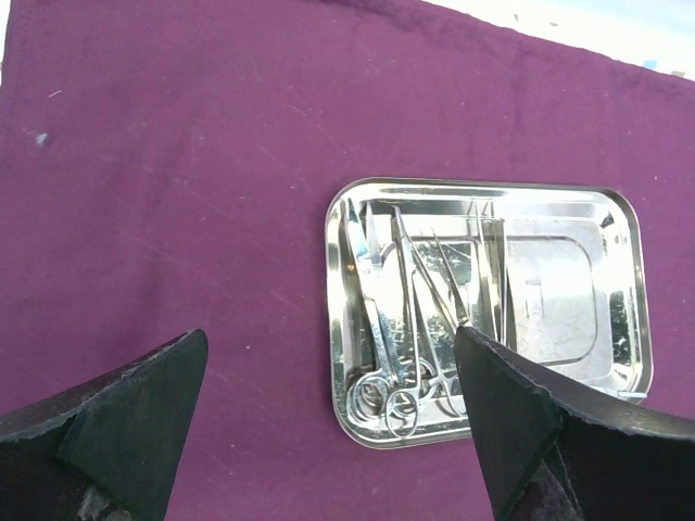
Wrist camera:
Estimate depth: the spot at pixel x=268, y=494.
23.8 cm
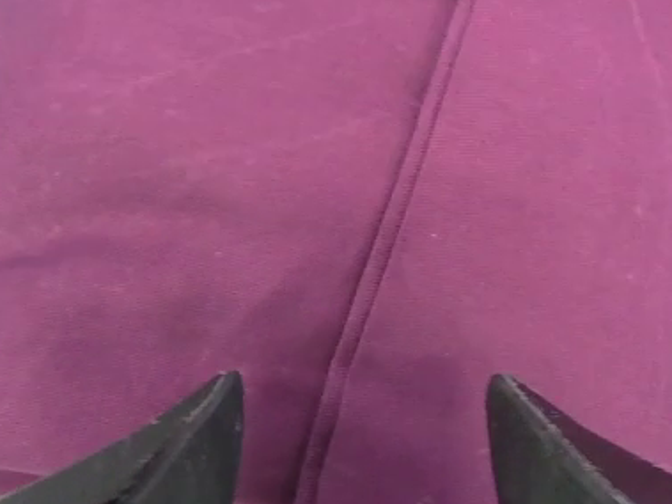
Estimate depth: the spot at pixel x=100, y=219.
16.3 cm
